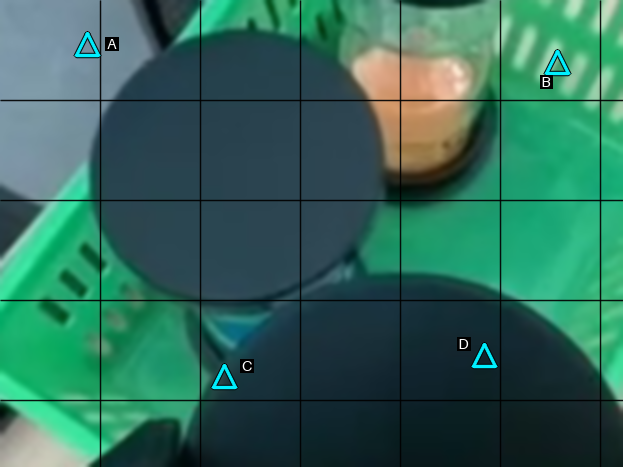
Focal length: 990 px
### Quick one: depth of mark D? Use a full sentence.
Looking through the camera, mark D is about 0.09 m away.

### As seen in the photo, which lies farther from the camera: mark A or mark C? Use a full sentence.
Of the two, mark A and mark C, the farther is mark A.

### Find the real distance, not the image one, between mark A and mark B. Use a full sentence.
The distance from mark A to mark B is 1.03 m.

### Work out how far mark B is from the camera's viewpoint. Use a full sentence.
Judging by eye, mark B is 0.24 m from the camera.

